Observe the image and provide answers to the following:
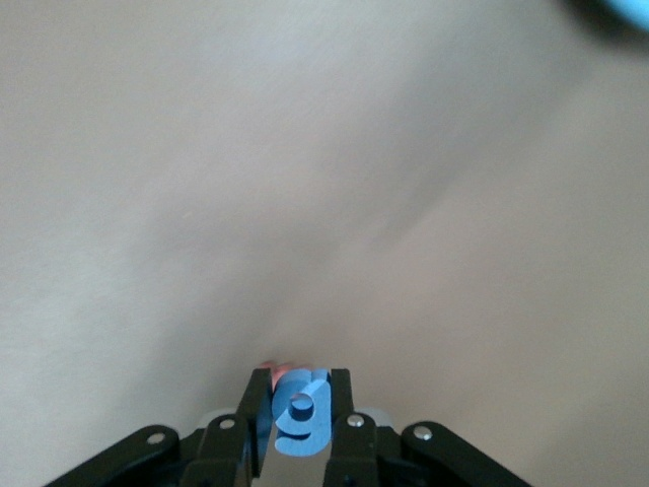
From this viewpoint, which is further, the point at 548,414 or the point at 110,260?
the point at 548,414

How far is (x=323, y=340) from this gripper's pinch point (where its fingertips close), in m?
0.130

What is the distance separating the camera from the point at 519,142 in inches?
10.76

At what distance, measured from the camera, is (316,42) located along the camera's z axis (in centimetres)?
24.0

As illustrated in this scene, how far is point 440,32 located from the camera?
248 millimetres

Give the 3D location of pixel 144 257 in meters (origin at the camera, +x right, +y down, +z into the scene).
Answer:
(-0.121, 0.008, 0.260)

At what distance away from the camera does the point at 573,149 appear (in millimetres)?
280

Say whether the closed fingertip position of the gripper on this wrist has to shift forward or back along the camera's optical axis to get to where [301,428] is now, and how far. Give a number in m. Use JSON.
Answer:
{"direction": "back", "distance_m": 0.023}

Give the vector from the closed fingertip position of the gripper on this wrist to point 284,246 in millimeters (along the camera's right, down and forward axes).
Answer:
(-18, -59, 107)

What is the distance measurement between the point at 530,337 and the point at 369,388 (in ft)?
0.453

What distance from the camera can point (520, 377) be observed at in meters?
0.328

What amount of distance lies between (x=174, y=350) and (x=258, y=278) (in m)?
0.080

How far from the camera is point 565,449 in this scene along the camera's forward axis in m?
0.357

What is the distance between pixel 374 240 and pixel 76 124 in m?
0.202

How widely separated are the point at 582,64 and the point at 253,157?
0.760ft

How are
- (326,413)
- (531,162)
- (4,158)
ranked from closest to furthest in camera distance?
(326,413), (4,158), (531,162)

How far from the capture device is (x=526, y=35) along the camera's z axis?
0.254m

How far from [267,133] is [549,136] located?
19.7 centimetres

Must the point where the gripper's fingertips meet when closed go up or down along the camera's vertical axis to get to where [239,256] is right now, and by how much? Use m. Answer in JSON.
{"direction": "up", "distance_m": 0.052}

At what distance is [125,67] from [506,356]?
343 mm

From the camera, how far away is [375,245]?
27.9cm

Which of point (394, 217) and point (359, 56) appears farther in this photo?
point (394, 217)

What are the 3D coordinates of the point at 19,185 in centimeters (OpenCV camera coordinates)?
(-18.9, -3.7, 23.9)

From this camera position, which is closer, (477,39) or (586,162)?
(477,39)

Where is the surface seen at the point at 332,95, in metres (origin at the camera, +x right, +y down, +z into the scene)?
(0.003, -0.095, 0.249)

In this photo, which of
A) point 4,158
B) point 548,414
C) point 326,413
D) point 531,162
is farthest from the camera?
point 548,414

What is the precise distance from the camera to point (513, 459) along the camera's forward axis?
351 mm
